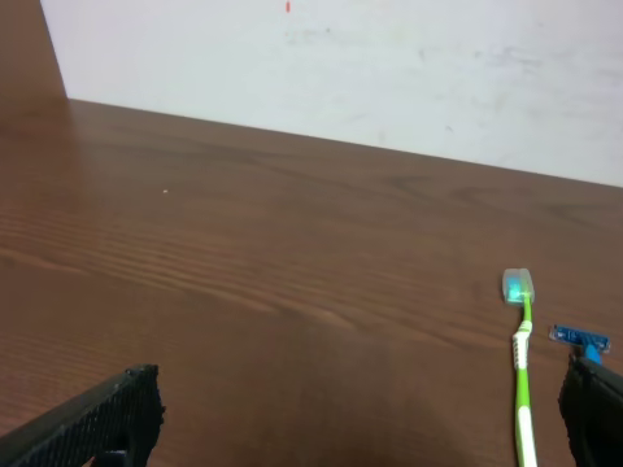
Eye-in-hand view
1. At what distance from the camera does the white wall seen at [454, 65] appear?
The camera is 52.1cm from the white wall seen at [454, 65].
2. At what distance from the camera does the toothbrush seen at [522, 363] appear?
The camera is 28.0cm from the toothbrush seen at [522, 363].
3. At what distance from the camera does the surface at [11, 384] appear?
The camera is 27.5cm from the surface at [11, 384].
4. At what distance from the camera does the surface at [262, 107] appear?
The camera is 62.5cm from the surface at [262, 107].
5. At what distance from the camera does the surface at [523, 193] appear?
The camera is 51.3cm from the surface at [523, 193].
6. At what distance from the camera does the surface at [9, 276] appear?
The camera is 35.7cm from the surface at [9, 276].
